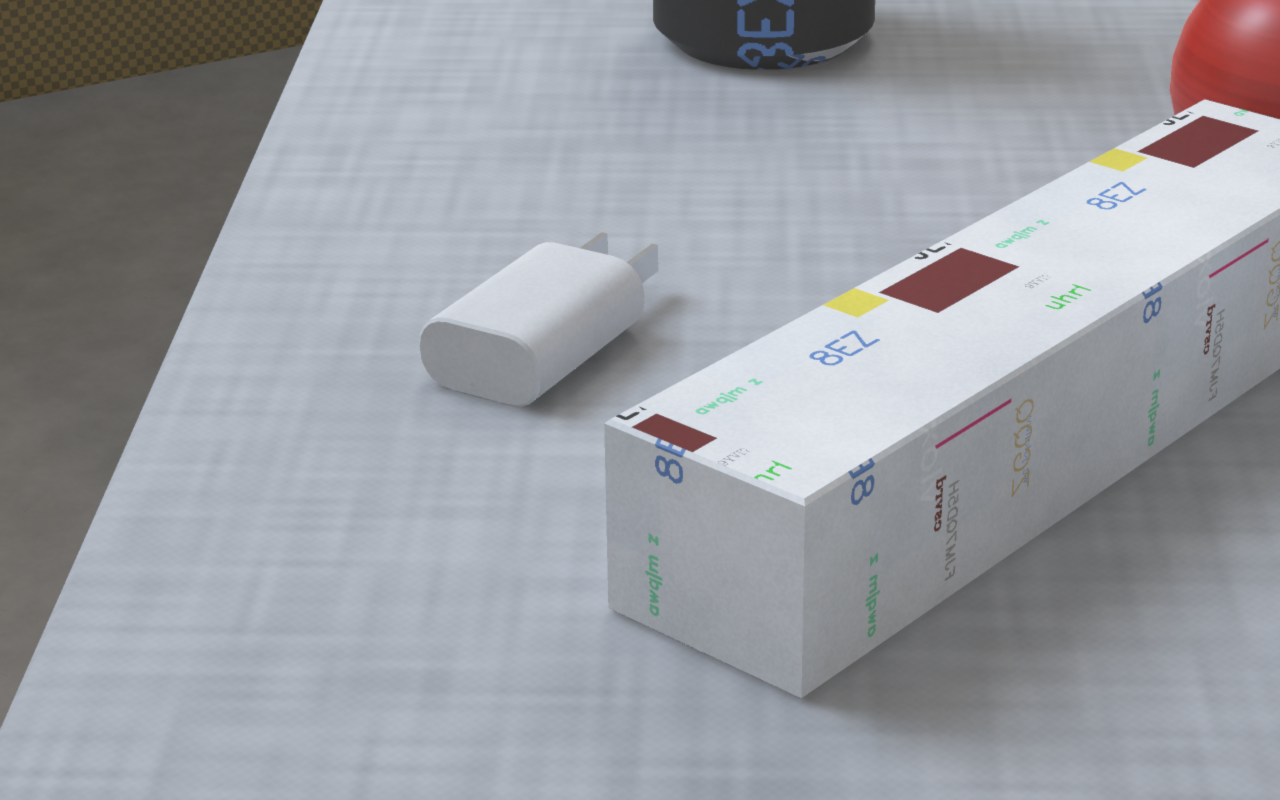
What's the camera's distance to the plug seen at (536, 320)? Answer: 533 mm
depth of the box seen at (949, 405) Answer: 451 mm
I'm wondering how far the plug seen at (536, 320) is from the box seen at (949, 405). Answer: 111 mm
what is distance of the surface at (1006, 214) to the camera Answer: 521 mm
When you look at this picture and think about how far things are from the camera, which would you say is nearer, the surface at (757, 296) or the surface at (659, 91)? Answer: the surface at (757, 296)
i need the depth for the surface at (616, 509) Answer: 455 mm
